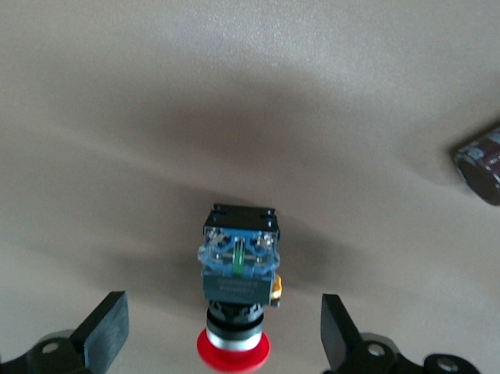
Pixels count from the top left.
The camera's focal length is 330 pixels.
Prompt: Is the dark purple cylinder at x=486, y=162 left or right of the robot hand? Use a full sentence.
Response: In the photo, the dark purple cylinder at x=486, y=162 is found to the right of the gripper.

Prompt: In the eye-in-hand camera, how far vertically is the dark purple cylinder at x=486, y=162 from the gripper's approach line? I need it in centimetres. Use a full sentence.
Response: For the arm to point straight at the dark purple cylinder at x=486, y=162, its up/down shift in the gripper's own frame is 7.0 cm up.

